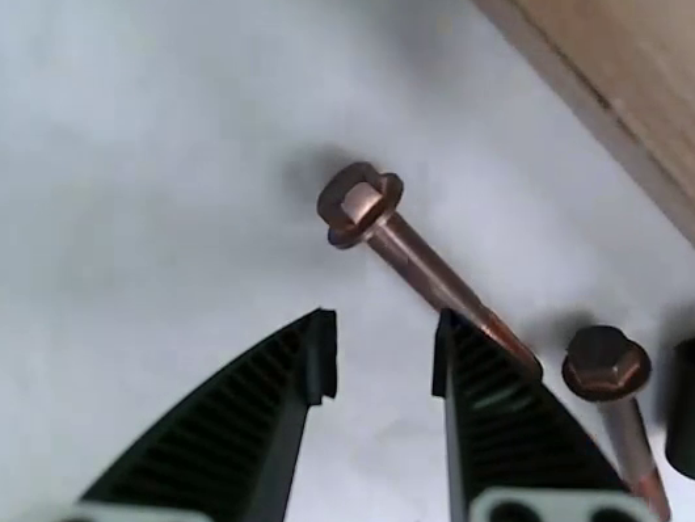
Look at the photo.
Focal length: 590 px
Estimate depth: the spot at pixel (578, 434). I need it in centimetres.
Answer:
9.1 cm
Find the distance between the spot at pixel (651, 134) and the camera. I need it in centimetres.
Answer:
13.5 cm
Determine whether the spot at pixel (264, 203) or the spot at pixel (559, 84) is closer to the camera.
Answer:
the spot at pixel (559, 84)
Which is closer to where the photo was taken from, the spot at pixel (91, 399) or the spot at pixel (276, 135)?
Answer:
the spot at pixel (276, 135)
How far is the spot at pixel (578, 434) located from the spot at pixel (495, 276) in centimetres?
Answer:
6.6 cm
How far from the camera would you say the spot at pixel (495, 276) is in centimetres?
Answer:
15.3 cm
Tell me the distance between the spot at pixel (651, 134) and the spot at pixel (91, 399). I need it in centimetres.
Answer:
16.6 cm
